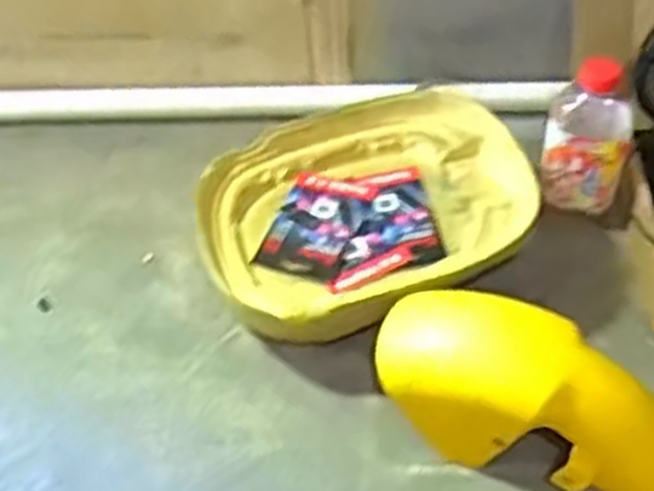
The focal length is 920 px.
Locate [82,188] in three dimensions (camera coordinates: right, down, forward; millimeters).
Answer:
(-310, -73, 1186)

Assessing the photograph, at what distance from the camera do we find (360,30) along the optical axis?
1.199 m

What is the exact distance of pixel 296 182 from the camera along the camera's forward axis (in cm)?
110.6

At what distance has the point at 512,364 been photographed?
2.844 ft

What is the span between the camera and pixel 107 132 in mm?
1221

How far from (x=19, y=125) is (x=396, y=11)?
20.44 inches

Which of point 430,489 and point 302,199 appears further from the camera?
point 302,199

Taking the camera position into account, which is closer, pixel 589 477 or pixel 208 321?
pixel 589 477

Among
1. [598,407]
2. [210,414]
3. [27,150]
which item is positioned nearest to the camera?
[598,407]

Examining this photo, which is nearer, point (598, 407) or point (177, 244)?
point (598, 407)

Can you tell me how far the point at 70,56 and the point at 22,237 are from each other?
1.220 ft

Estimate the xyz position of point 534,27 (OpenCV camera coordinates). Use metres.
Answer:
(0.273, -0.286, 1.194)

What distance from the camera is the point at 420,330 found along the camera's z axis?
90.8 centimetres

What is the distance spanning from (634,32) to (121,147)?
664 mm

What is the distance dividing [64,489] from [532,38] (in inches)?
30.86

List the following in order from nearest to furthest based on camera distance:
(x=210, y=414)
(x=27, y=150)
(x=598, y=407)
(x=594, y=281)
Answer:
(x=598, y=407), (x=210, y=414), (x=594, y=281), (x=27, y=150)

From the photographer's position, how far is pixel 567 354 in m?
0.839

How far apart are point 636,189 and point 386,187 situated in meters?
0.295

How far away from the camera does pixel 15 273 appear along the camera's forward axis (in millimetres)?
1117

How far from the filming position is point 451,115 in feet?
3.643

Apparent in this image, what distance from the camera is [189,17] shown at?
1491 millimetres

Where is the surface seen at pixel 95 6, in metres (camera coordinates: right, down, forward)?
(-0.338, -0.349, 1.349)

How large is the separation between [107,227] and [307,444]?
383 mm
